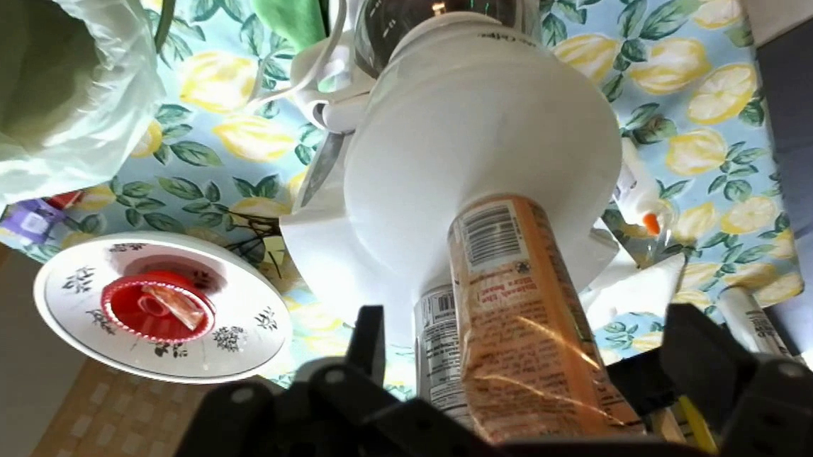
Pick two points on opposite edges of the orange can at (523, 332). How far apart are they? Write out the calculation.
True size ≈ 5.8 cm
Opposite edges: (460, 362), (580, 307)
Apparent size = √((580 - 460)² + (362 - 307)²) = 132 px
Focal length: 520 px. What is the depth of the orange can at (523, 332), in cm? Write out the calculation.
Depth = focal length · true size / apparent size = 520 · 5.8 / 132 = 22.8 cm
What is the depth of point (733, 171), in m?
0.68
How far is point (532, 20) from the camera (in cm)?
44.6
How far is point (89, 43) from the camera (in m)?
0.36
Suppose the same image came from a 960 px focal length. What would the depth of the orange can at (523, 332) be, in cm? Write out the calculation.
Depth = focal length · true size / apparent size = 960 · 5.8 / 132 = 42.2 cm
